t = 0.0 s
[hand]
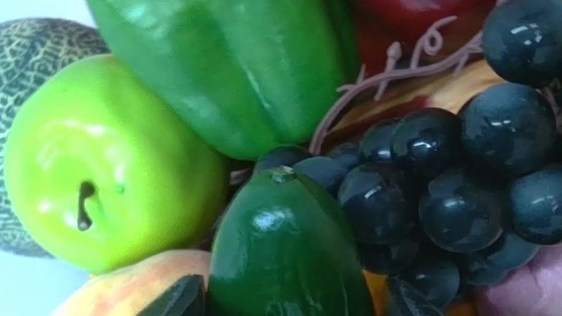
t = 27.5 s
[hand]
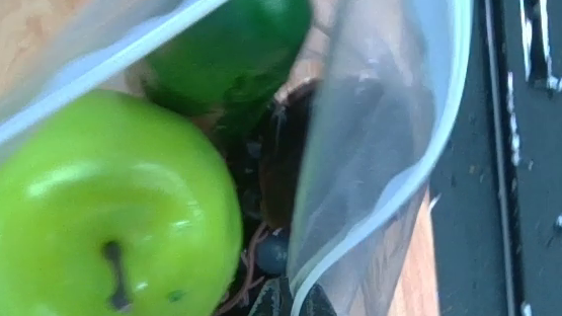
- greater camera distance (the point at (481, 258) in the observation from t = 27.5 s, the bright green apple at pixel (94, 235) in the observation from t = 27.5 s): point at (481, 258) in the observation from t = 27.5 s
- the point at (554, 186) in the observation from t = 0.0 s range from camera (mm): 128
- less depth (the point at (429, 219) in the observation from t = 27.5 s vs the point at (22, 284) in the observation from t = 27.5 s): point at (22, 284) in the observation from t = 27.5 s
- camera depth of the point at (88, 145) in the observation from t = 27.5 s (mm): 164
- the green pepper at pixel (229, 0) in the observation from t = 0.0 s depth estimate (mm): 189
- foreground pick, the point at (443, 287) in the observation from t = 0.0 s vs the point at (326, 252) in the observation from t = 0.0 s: point at (326, 252) in the observation from t = 0.0 s
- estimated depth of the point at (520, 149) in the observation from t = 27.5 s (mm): 301
